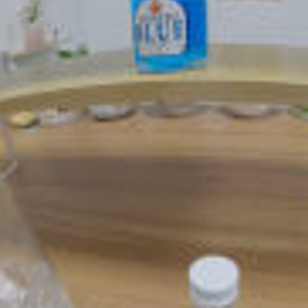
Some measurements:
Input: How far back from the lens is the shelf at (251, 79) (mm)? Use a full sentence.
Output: The camera sees the shelf at (251, 79) at a depth of 118 mm.
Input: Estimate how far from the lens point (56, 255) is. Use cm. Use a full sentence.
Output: From where the picture was taken, point (56, 255) is about 26.3 cm away.
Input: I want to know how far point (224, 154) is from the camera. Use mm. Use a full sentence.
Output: The range from the camera to point (224, 154) is 413 mm.
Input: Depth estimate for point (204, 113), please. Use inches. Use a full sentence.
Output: The distance from the camera to point (204, 113) is 23.1 in.
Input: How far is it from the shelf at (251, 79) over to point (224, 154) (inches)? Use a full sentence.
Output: The direct distance between the shelf at (251, 79) and point (224, 154) works out to 11.9 in.
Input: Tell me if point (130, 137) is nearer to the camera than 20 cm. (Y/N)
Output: N
